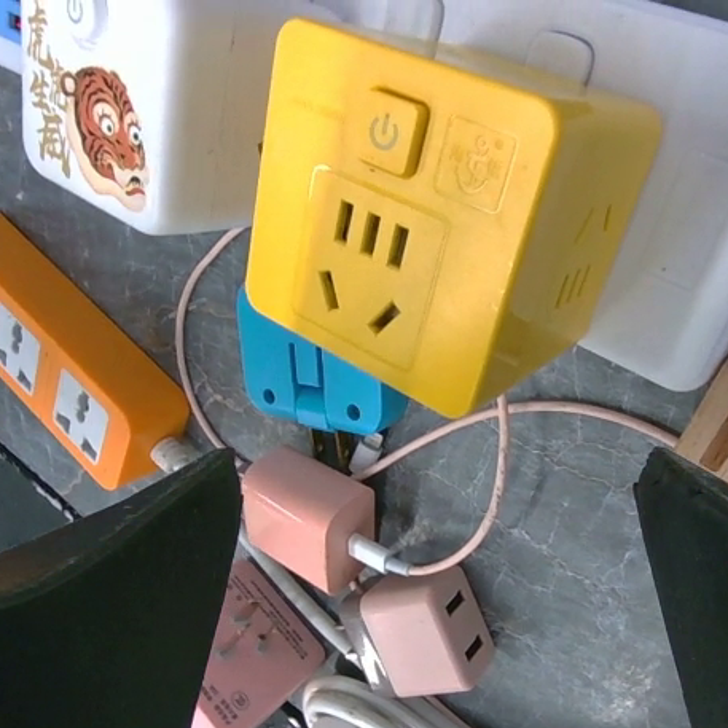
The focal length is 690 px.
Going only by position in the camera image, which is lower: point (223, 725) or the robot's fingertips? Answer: point (223, 725)
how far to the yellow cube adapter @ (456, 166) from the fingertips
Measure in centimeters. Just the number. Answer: 6.4
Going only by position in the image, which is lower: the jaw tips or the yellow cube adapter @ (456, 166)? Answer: the jaw tips
